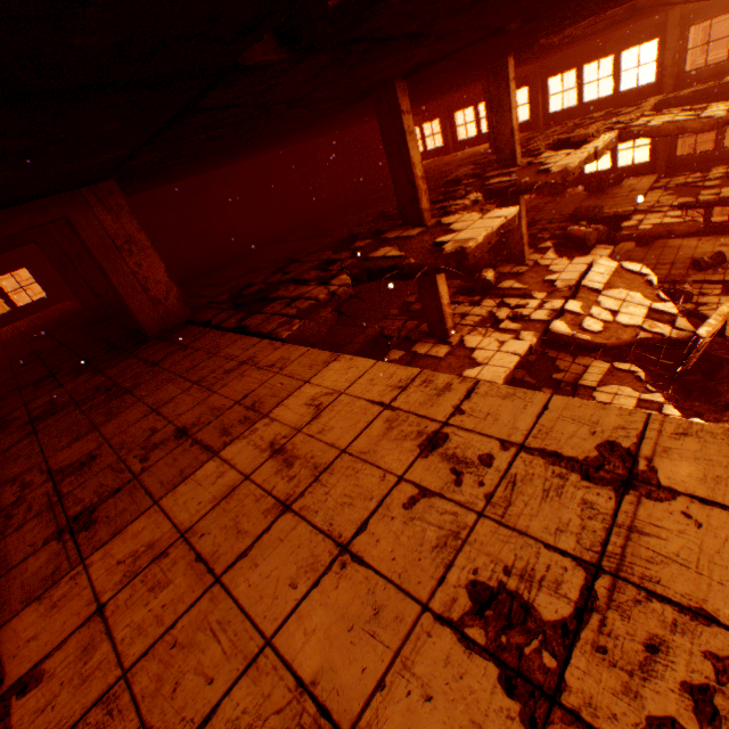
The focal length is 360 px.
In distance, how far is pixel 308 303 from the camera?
593 centimetres

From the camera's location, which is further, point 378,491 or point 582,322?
point 582,322

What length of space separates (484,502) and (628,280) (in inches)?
424

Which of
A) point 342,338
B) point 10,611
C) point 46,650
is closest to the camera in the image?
point 46,650

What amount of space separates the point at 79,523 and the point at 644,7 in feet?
53.8

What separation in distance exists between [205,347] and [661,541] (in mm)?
5674

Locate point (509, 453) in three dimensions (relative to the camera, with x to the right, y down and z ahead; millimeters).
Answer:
(905, 557, 2271)

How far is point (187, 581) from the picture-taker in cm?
220

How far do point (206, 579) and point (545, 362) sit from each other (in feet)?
44.1

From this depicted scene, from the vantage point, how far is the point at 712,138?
2375cm

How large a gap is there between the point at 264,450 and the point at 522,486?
199 centimetres

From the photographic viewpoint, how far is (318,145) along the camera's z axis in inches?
584

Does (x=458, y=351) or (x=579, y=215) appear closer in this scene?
(x=458, y=351)

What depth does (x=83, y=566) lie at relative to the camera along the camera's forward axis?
101 inches

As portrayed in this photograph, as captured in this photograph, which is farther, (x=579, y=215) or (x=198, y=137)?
(x=579, y=215)

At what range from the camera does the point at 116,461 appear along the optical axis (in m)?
3.62

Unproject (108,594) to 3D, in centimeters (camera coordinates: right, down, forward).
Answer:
(-161, 145, 230)

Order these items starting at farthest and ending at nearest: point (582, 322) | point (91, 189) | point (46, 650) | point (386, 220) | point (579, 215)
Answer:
point (579, 215) → point (386, 220) → point (582, 322) → point (91, 189) → point (46, 650)

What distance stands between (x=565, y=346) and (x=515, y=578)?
1342 cm

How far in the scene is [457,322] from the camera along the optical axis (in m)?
10.2

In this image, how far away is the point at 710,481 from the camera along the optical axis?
1.78 m

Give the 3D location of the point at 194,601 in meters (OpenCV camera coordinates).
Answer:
(-0.97, 1.35, 2.07)

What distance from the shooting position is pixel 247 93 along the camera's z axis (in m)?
3.72
